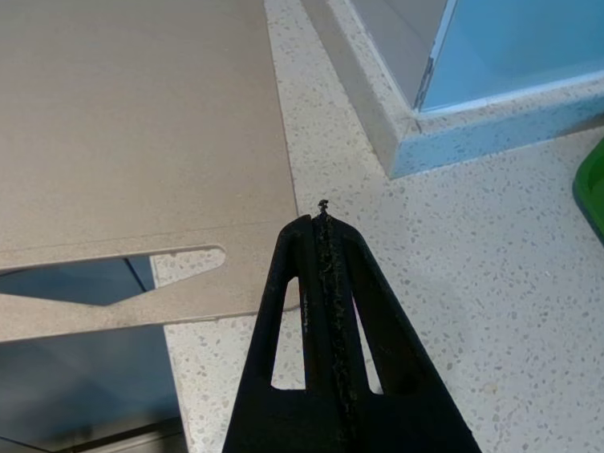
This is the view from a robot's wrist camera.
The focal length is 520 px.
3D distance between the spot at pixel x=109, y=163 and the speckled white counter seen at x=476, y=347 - 24.7 cm
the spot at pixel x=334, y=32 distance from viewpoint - 38.3 cm
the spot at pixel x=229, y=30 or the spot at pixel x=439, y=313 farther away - the spot at pixel x=229, y=30
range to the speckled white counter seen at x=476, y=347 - 29.3 cm
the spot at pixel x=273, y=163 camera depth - 32.8 cm
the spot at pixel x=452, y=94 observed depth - 32.2 cm
